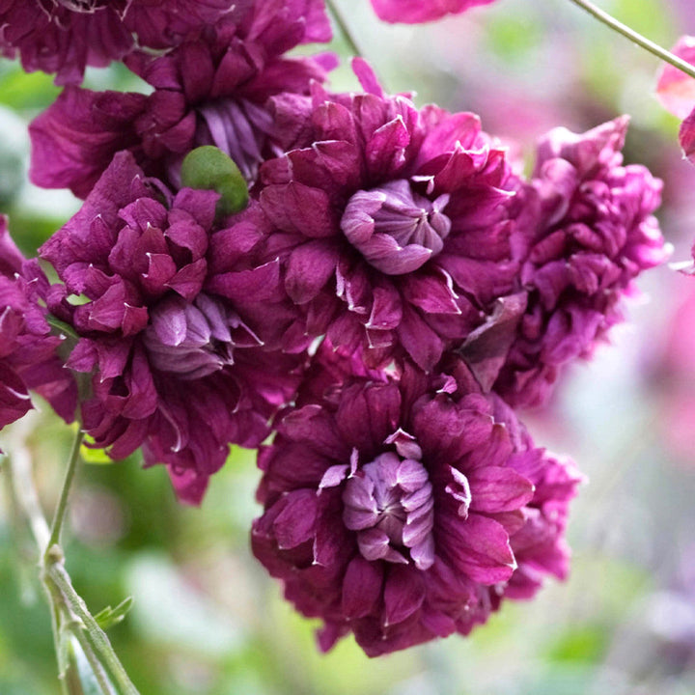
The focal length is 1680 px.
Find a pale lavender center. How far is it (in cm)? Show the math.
Position in the image: (392, 511)
Endpoints: (375, 458), (418, 569)
Apparent size = sqrt((418 - 375)^2 + (569 - 458)^2) = 119 px
True size: about 1.9 cm
Distance = focal length * true size / apparent size = 1680 * 1.9 / 119 = 26.8 cm
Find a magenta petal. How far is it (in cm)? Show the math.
Position in the image: (297, 208)
Endpoints: (262, 193), (334, 225)
Apparent size = sqrt((334 - 262)^2 + (225 - 193)^2) = 79 px
True size: about 1.3 cm
Distance = focal length * true size / apparent size = 1680 * 1.3 / 79 = 27.6 cm
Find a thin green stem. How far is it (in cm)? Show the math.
Position in the image: (65, 493)
Endpoints: (47, 552), (80, 430)
Apparent size = sqrt((80 - 47)^2 + (552 - 430)^2) = 126 px
True size: about 2.1 cm
Distance = focal length * true size / apparent size = 1680 * 2.1 / 126 = 28.0 cm
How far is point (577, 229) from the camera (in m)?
0.292
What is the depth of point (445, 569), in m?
0.278
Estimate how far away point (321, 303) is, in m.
0.272
